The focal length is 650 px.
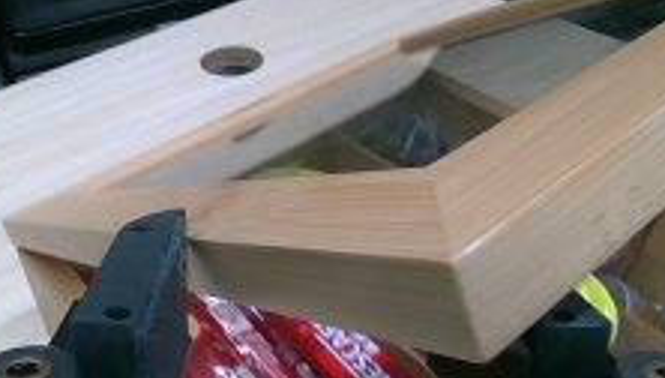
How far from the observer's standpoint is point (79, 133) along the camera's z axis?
0.433 metres

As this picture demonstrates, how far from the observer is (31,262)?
0.238m

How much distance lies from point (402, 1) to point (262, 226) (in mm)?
544

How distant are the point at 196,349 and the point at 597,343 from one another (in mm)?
162

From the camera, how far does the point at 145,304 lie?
72 mm

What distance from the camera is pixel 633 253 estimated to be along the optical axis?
296mm

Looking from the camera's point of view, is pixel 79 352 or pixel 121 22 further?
pixel 121 22

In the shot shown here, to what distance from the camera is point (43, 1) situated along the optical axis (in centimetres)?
109.0

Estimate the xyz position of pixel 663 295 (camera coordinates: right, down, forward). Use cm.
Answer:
(14.2, 4.7, 29.6)

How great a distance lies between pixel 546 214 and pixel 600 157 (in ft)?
0.039

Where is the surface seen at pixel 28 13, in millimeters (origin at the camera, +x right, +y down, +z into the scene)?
(-513, -297, 1065)

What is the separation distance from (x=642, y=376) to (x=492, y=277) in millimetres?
16

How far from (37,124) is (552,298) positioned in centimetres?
43.7

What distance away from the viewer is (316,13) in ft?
1.917

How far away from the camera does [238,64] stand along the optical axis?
0.514 m

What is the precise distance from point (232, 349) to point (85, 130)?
0.910 feet

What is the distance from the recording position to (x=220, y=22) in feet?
1.862

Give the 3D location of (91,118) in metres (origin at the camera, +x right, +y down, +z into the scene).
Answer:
(-0.170, -0.050, 0.447)

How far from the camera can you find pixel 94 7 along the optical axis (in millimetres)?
1099
